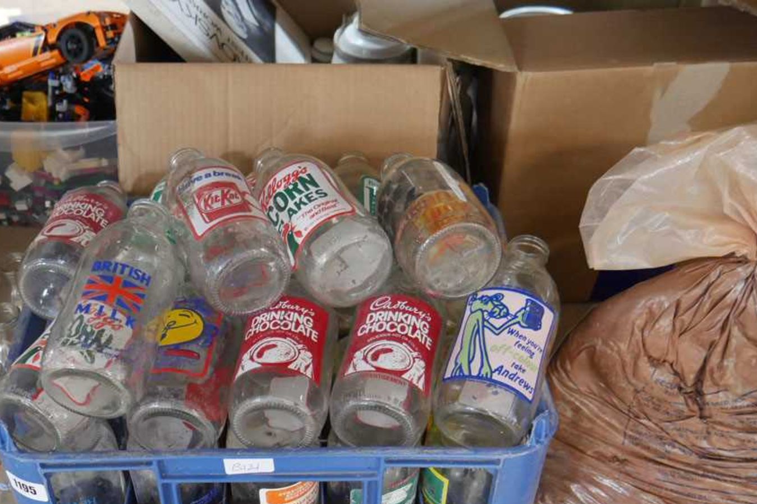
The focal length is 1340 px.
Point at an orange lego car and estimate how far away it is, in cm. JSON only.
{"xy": [24, 53], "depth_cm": 141.5}
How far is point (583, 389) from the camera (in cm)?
111.2
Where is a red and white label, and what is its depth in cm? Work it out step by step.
Pixel: (394, 339)
Edges: (352, 333), (436, 346)
Apparent span = √((436 - 352)² + (346 - 333)²) = 85 px
Actual span ≈ 6.3 cm
Depth = focal length × actual span / apparent span = 1340 × 6.3 / 85 = 99.3 cm
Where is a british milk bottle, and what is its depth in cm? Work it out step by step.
Pixel: (114, 315)
Edges: (78, 410), (155, 203)
Apparent span = √((155 - 78)² + (410 - 203)²) = 221 px
Actual span ≈ 16.0 cm
Depth = focal length × actual span / apparent span = 1340 × 16.0 / 221 = 97.0 cm
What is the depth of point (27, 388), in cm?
99.4
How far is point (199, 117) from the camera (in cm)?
119.6
